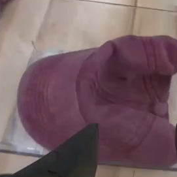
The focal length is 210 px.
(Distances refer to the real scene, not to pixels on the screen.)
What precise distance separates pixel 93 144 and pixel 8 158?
8.03 inches

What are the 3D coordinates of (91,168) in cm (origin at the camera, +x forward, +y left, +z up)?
(8.5, -0.2, -3.2)

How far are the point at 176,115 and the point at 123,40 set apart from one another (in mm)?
124

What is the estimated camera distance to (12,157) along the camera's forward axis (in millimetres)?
257

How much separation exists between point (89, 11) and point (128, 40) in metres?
0.148

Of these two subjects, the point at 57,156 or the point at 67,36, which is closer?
the point at 57,156

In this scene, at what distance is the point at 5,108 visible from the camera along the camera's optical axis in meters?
0.284

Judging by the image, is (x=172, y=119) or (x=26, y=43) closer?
(x=172, y=119)

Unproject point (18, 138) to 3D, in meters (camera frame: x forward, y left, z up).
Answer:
(0.267, 0.082, -0.060)

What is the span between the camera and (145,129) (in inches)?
7.52

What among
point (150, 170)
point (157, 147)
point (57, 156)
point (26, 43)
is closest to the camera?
point (57, 156)

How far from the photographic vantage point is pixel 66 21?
1.120ft

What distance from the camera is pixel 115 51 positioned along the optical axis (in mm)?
220

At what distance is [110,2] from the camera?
355 millimetres

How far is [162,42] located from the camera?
0.230m

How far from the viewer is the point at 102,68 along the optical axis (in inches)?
8.55

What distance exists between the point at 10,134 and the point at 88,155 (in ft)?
0.702
